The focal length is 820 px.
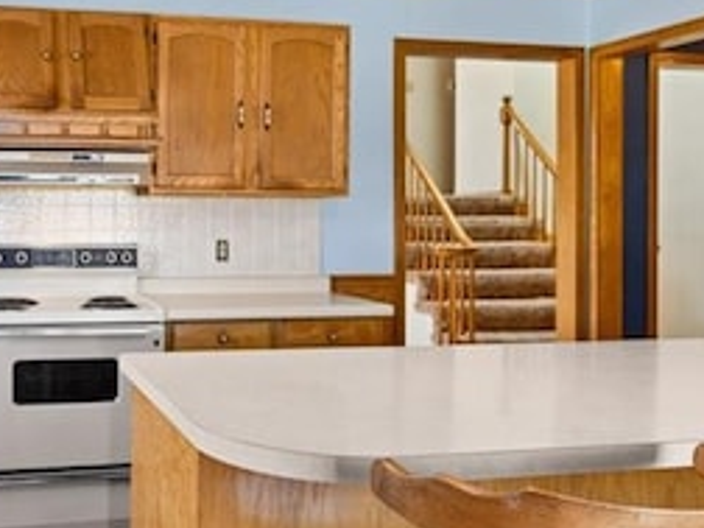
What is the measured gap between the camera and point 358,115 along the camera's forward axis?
13.3 ft

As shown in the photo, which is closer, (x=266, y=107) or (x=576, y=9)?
(x=266, y=107)

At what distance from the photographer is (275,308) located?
11.0 feet

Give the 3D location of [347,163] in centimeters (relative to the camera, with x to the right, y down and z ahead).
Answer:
(-4, -45, 380)

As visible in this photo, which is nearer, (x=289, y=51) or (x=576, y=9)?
(x=289, y=51)

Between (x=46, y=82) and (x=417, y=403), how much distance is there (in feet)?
7.57

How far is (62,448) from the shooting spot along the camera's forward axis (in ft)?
9.62

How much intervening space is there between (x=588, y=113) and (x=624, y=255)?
72 centimetres

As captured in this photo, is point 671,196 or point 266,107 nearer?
point 266,107

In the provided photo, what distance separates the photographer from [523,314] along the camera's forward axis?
553 centimetres

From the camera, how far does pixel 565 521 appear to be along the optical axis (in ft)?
3.22

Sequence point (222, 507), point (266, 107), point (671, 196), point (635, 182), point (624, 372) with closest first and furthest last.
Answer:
point (222, 507)
point (624, 372)
point (266, 107)
point (635, 182)
point (671, 196)

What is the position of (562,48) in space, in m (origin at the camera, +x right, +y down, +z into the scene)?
(0.99, -1.07, 4.47)

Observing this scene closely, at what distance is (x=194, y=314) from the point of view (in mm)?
3130

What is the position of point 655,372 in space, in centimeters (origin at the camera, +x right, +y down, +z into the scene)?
(60, 22, 196)

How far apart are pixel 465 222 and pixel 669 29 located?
8.76 ft

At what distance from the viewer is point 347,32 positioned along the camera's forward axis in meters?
3.74

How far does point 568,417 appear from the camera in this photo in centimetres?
148

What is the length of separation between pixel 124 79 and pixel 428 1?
164 cm

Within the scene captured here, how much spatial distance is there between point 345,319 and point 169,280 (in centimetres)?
81

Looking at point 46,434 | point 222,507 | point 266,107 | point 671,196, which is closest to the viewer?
point 222,507

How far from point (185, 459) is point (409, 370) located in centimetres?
58

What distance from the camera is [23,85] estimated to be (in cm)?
309
